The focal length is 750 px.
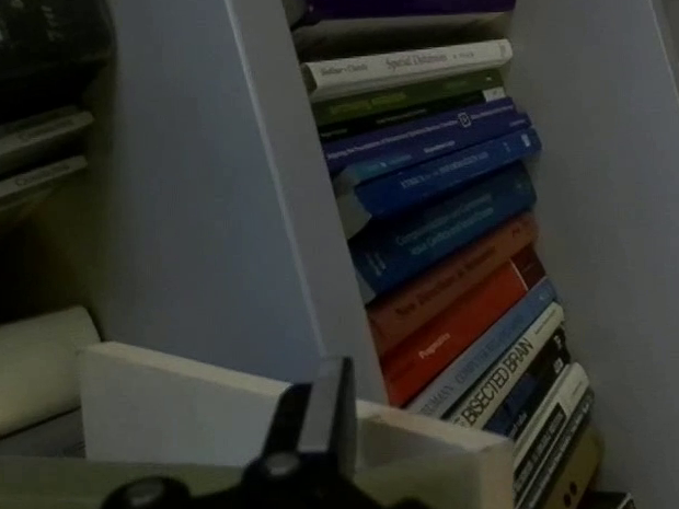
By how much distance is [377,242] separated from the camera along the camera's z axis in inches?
18.34

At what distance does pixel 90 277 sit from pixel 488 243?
12.32 inches

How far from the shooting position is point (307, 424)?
5.13 inches

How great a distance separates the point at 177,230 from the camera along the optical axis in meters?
0.282

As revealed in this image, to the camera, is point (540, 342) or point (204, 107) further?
point (540, 342)

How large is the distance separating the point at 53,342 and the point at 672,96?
0.437m

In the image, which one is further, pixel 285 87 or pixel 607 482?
pixel 607 482

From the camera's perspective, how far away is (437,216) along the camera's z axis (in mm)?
515

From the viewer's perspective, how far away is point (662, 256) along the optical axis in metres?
0.541

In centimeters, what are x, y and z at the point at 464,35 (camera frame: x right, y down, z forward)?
(9.9, -17.1, 59.1)

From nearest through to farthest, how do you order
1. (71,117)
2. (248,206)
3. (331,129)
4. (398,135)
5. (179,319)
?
1. (248,206)
2. (179,319)
3. (71,117)
4. (331,129)
5. (398,135)

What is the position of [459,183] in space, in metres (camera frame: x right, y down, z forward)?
(0.083, -0.049, 0.512)

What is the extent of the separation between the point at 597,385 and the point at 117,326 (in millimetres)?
407

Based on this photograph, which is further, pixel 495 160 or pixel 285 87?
pixel 495 160

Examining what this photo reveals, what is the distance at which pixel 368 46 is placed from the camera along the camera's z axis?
1.717 feet

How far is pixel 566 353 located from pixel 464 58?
0.809 feet

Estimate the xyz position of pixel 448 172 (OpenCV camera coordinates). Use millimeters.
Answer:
(74, -55, 506)

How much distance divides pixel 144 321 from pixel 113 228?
1.59 inches

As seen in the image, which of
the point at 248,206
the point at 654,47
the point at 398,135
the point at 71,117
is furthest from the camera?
the point at 654,47

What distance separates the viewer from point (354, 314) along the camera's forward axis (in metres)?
0.246

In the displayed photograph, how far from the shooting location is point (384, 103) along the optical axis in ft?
1.659

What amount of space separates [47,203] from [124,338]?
7.7cm

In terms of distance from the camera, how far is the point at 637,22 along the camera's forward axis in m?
0.538
